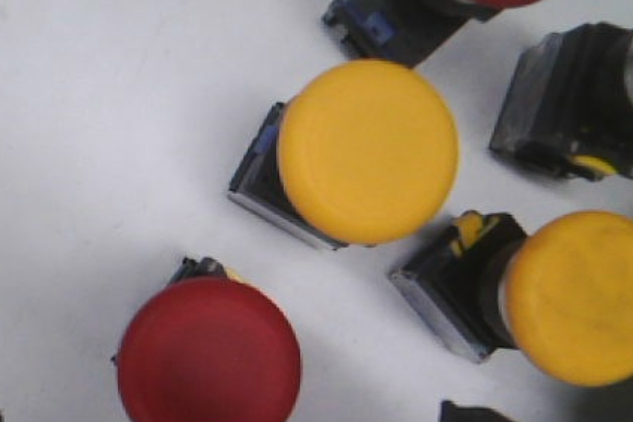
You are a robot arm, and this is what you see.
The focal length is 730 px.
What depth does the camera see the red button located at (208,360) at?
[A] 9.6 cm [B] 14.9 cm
[B]
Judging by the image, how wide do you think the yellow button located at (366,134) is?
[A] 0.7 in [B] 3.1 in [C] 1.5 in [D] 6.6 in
[C]
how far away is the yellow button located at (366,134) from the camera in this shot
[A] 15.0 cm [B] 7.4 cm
[A]
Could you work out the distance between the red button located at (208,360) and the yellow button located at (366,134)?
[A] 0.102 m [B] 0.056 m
[B]
